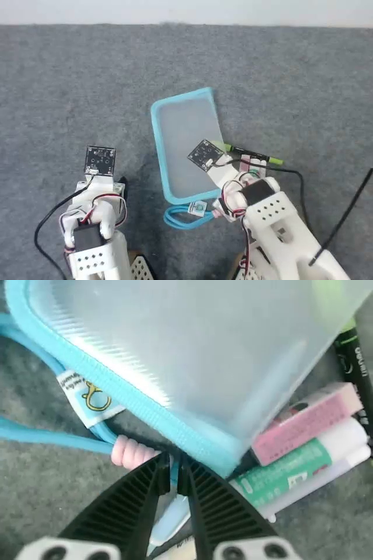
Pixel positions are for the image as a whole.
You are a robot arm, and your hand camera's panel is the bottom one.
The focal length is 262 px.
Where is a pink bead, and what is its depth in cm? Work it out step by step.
Pixel: (131, 453)
Opposite edges: (127, 468), (138, 443)
Apparent span = √((138 − 127)² + (468 − 443)²) = 27 px
Real span ≈ 1.6 cm
Distance from the camera = focal length × real span / apparent span = 262 × 1.6 / 27 = 15.5 cm
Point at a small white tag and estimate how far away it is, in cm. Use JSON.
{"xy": [88, 394], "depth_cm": 15.4}
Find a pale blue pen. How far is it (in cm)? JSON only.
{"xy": [170, 521], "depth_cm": 15.8}
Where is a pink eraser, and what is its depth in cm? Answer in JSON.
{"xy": [306, 423], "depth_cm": 15.0}
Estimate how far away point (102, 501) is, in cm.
9.3
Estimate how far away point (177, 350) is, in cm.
14.8
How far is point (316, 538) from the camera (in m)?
0.173
